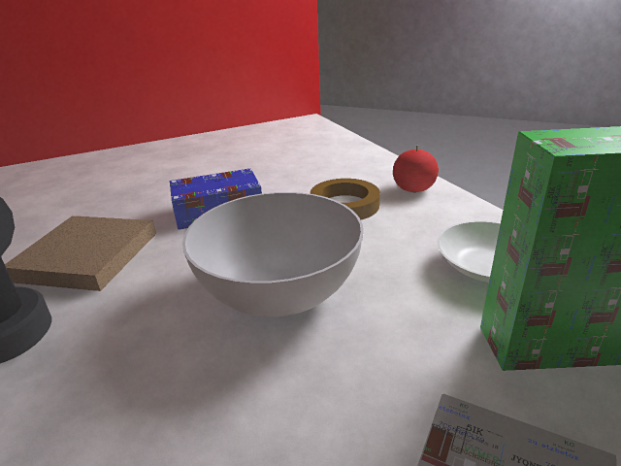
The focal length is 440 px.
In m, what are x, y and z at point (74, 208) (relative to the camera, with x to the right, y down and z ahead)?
(-0.405, -0.042, 0.761)

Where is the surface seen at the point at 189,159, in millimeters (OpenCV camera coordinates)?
(-257, -156, 945)

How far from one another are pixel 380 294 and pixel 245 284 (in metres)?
0.181

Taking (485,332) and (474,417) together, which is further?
(485,332)

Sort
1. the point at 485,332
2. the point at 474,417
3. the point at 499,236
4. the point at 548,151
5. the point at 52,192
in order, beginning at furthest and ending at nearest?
1. the point at 52,192
2. the point at 485,332
3. the point at 499,236
4. the point at 474,417
5. the point at 548,151

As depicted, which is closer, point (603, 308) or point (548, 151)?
point (548, 151)

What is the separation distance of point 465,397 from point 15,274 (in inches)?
21.55

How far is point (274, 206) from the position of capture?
1.914ft

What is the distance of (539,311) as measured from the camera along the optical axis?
1.242 feet

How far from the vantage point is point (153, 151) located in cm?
99.9

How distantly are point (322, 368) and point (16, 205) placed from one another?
0.663 metres

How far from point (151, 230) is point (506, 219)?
48.7 centimetres

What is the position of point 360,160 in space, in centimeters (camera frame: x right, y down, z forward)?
(10.1, -14.6, 89.8)

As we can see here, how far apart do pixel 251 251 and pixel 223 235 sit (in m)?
0.043

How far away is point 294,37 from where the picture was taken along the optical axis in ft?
3.614

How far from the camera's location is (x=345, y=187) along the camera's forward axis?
0.751 metres

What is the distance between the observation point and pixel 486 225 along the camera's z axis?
0.599m

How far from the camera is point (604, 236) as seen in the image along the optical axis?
343 millimetres

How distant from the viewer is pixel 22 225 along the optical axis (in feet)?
2.339

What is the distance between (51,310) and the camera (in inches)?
20.55

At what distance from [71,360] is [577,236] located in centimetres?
47.8

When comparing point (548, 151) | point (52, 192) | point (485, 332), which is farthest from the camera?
point (52, 192)
